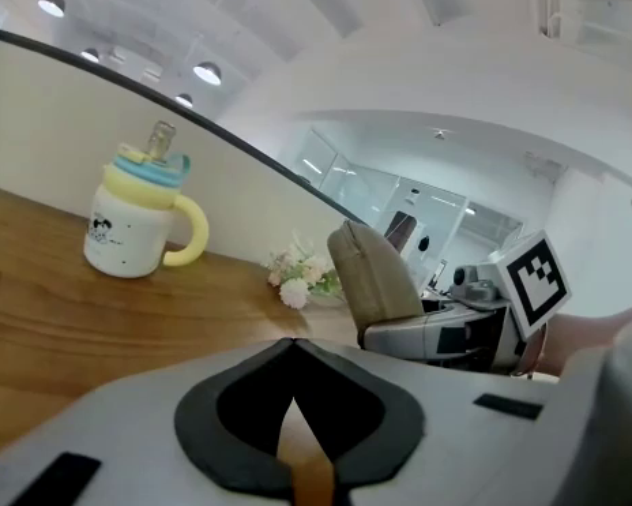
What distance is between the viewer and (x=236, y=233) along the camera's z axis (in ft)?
1.610

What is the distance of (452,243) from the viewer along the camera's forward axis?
326.3 cm

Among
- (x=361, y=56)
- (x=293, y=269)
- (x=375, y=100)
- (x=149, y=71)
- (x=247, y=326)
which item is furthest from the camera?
(x=149, y=71)

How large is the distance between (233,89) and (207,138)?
5.125 metres

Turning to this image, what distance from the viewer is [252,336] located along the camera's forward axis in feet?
0.921

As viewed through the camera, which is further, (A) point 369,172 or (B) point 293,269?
(A) point 369,172

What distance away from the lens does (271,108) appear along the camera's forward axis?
2.942m

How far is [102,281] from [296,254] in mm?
358

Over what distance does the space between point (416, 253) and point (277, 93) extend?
3.551 meters

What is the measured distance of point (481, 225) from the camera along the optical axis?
2934 millimetres

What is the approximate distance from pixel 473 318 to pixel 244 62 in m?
5.041

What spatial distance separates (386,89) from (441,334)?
238.2 centimetres

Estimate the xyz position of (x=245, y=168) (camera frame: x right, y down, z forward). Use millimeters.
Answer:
(-165, -201, 445)

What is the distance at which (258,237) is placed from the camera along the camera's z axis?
1.780 ft

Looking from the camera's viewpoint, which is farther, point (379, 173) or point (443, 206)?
point (379, 173)

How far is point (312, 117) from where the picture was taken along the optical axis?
8.222ft

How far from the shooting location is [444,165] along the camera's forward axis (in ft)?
9.489

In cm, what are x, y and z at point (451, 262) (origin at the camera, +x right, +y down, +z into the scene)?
(232.5, 18.7, 325.5)

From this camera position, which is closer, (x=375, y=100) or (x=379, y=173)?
(x=375, y=100)

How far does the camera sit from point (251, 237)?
1.729ft

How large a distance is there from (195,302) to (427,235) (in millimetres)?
3425

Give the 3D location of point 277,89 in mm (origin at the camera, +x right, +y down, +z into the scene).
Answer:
(-628, -2893, 2956)

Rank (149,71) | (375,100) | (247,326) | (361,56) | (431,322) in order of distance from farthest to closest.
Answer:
(149,71) > (361,56) > (375,100) > (247,326) > (431,322)
